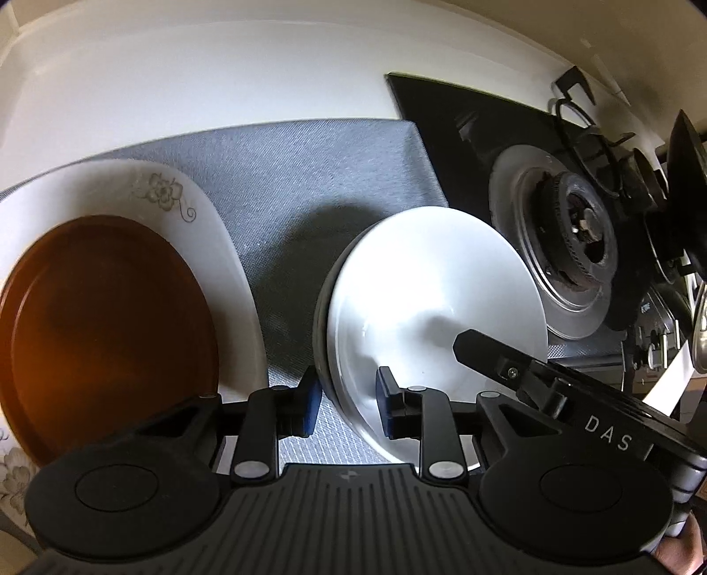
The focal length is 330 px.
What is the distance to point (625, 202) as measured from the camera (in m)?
0.36

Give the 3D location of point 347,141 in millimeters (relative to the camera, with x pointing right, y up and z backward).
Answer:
(-2, 109, -215)

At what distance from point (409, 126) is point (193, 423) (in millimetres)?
246

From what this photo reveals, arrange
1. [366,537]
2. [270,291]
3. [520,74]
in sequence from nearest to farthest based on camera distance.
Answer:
[366,537] < [270,291] < [520,74]

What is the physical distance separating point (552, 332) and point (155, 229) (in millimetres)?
302

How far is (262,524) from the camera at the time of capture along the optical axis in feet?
0.14

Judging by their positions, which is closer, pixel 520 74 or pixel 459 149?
pixel 459 149

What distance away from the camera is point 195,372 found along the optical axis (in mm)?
147

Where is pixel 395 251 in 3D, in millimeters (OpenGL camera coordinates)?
(20, 21, -150)

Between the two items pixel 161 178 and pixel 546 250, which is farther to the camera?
pixel 546 250

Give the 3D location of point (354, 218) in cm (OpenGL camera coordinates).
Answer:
(0.3, 5.0, -20.6)

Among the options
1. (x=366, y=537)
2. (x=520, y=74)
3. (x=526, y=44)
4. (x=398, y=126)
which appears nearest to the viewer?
(x=366, y=537)

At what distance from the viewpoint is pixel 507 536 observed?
3.9 cm

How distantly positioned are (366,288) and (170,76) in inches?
8.84

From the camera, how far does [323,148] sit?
0.21 m

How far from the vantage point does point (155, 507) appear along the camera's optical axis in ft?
0.14

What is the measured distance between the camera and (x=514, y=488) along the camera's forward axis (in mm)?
49

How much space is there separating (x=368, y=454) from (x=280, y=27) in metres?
0.35

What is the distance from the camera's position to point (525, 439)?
6.5cm

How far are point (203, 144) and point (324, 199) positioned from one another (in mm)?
88

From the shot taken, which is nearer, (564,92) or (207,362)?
(207,362)

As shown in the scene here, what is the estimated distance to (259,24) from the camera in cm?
22.0

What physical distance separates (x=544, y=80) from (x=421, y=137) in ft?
1.04
